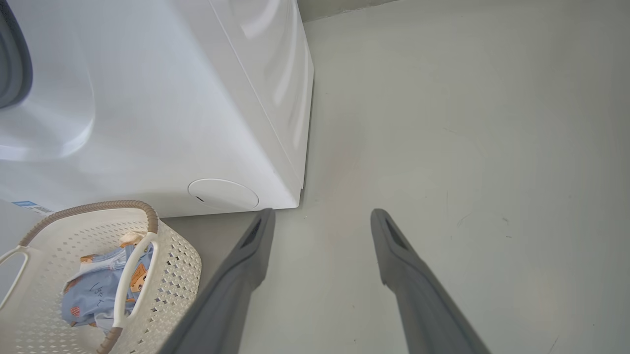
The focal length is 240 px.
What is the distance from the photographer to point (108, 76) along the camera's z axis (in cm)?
20.2

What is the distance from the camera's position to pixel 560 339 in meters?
0.249

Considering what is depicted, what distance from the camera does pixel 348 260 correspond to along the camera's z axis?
355mm

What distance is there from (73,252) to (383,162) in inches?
22.48

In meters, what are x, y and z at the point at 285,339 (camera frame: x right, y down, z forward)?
(-0.038, 0.218, 0.318)

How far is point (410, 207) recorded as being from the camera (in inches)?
14.88

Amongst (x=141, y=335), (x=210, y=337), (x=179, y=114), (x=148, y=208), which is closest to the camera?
(x=210, y=337)

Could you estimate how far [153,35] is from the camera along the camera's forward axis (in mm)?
171

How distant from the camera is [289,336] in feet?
1.047

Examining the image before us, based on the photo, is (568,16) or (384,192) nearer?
(384,192)

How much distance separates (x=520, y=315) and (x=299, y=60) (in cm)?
51.4

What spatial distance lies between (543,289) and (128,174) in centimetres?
55.7

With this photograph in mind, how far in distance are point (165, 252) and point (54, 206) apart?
1.073 feet

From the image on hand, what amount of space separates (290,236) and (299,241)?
0.73 inches

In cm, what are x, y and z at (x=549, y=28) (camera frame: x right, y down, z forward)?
(53.7, -33.7, 52.3)

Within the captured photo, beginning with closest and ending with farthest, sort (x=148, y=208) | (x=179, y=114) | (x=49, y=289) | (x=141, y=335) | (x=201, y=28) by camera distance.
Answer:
(x=201, y=28), (x=179, y=114), (x=141, y=335), (x=148, y=208), (x=49, y=289)

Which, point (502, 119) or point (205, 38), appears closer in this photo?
point (205, 38)

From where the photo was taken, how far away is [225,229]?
436 mm

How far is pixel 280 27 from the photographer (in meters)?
0.377

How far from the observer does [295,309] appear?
33.6 centimetres

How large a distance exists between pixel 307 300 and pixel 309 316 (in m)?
0.020

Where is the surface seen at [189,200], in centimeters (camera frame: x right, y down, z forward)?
(-20.6, 4.1, 39.9)

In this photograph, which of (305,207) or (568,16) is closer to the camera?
(305,207)
